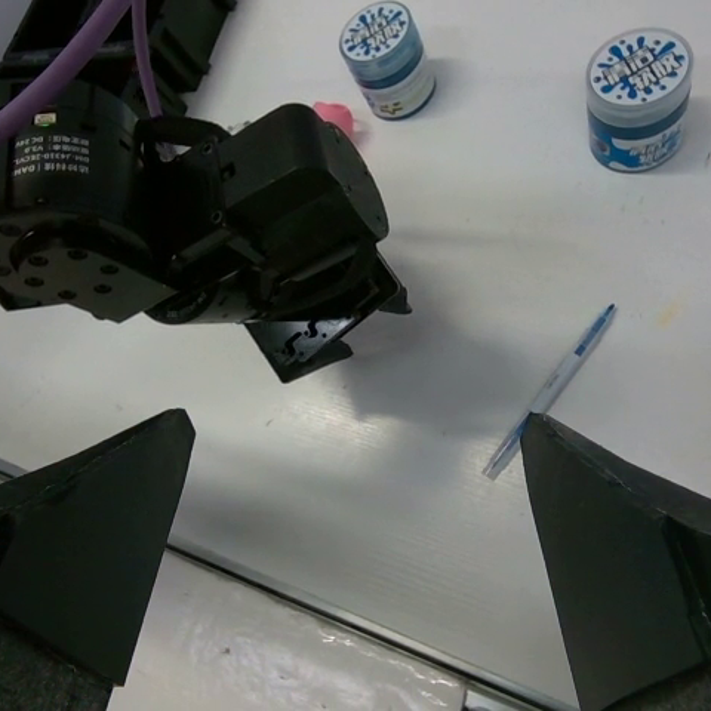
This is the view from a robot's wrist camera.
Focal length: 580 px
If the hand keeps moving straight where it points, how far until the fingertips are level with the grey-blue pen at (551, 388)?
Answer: 15.2 cm
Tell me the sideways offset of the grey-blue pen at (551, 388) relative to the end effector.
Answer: Right: 12.3 cm
